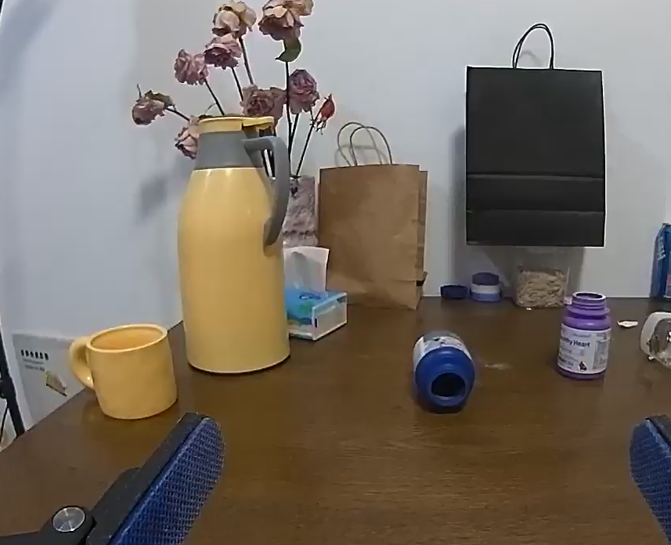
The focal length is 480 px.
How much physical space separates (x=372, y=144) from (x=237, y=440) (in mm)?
672

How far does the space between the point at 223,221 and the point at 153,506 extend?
481 millimetres

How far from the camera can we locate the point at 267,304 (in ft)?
1.909

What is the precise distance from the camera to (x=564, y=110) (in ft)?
2.402

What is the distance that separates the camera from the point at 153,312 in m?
1.085

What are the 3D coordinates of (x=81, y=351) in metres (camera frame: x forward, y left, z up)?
(0.488, 0.291, -0.085)

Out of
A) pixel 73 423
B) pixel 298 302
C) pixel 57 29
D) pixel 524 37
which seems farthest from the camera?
pixel 57 29

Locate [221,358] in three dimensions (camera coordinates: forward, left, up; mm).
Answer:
(567, 140, -102)

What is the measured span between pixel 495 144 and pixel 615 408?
19.94 inches

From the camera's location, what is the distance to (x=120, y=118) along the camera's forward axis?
1.016 metres

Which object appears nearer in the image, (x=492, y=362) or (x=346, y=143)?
(x=492, y=362)

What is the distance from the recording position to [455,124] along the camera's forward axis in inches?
35.29

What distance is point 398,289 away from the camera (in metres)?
0.864

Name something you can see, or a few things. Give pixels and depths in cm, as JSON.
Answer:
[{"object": "brown table", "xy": [429, 523], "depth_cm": 29.9}, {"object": "blue jar", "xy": [445, 370], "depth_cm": 45.1}, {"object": "yellow mug", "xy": [128, 370], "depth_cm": 44.4}, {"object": "upright purple jar", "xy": [583, 337], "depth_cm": 50.1}]

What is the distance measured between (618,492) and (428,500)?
0.150m

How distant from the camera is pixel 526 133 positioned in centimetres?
76.0

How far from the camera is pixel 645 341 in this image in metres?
0.543

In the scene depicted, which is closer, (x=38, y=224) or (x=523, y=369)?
(x=523, y=369)
